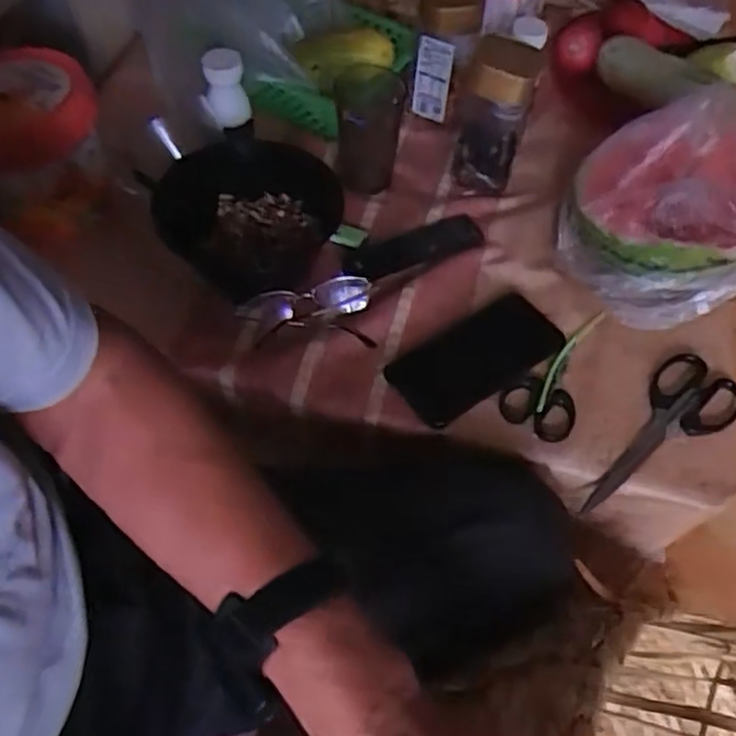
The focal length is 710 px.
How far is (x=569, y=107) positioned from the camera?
0.837 meters

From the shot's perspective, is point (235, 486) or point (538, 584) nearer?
point (235, 486)

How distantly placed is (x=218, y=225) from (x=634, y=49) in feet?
1.669

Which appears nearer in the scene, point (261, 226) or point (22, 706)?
point (22, 706)

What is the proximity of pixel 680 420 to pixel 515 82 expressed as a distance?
340mm

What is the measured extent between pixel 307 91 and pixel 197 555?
1.819 ft

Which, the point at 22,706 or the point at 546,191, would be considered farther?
the point at 546,191

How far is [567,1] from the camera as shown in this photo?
0.938 m

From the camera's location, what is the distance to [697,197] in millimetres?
567

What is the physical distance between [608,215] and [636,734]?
1.737 ft

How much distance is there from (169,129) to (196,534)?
447mm

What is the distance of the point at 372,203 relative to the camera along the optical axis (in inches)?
29.41

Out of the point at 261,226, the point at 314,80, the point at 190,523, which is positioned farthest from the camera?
the point at 314,80

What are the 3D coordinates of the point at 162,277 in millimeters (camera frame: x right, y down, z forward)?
(-218, -96, 748)

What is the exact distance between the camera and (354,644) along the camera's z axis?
14.03 inches

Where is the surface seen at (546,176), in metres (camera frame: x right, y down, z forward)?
(0.199, -0.214, 0.786)

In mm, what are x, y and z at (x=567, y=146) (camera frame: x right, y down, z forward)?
(227, -252, 805)

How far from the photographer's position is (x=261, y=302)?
0.639 meters

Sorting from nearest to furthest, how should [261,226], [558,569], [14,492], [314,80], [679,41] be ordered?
[14,492], [558,569], [261,226], [314,80], [679,41]

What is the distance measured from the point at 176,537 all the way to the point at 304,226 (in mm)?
381

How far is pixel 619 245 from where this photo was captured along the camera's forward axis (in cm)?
59.3

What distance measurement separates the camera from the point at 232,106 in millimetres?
726

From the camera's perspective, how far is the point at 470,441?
1.944 ft
